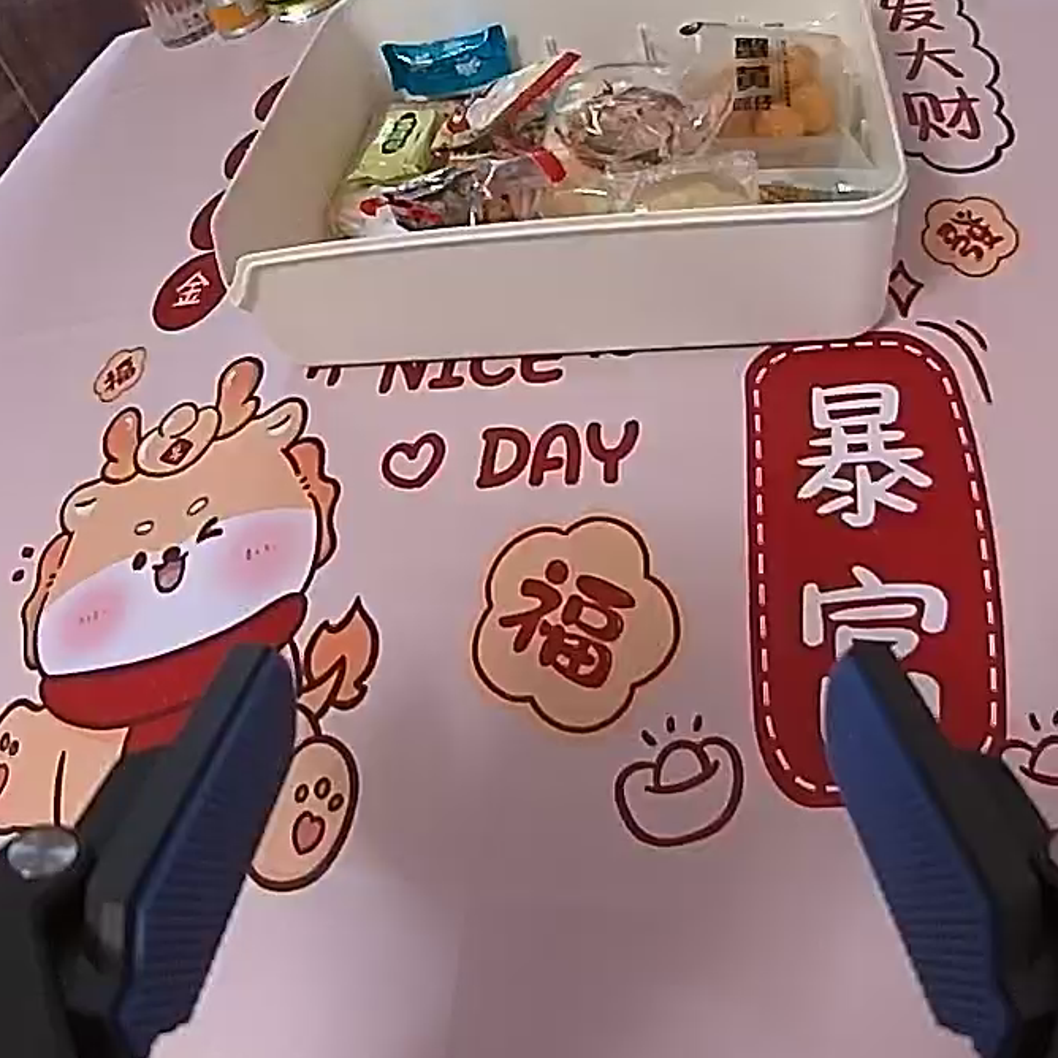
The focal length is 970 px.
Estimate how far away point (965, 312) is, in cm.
41.0
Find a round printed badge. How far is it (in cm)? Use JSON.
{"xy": [577, 621], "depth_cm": 36.4}
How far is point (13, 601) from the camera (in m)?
0.435
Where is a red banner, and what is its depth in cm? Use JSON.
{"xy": [875, 531], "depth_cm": 35.7}
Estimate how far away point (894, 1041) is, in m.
0.243
